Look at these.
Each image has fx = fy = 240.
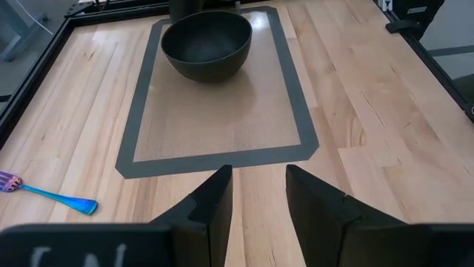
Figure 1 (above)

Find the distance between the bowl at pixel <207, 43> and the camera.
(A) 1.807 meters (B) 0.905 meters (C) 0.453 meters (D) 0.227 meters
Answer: C
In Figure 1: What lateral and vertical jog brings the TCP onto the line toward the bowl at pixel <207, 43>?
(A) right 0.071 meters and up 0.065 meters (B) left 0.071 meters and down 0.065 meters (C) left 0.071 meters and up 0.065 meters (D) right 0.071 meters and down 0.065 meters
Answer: C
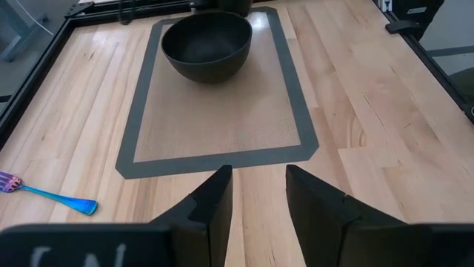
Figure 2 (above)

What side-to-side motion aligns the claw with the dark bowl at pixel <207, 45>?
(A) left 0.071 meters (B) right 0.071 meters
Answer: A
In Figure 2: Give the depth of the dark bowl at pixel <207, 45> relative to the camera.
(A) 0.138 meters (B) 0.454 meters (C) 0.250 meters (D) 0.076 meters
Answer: B
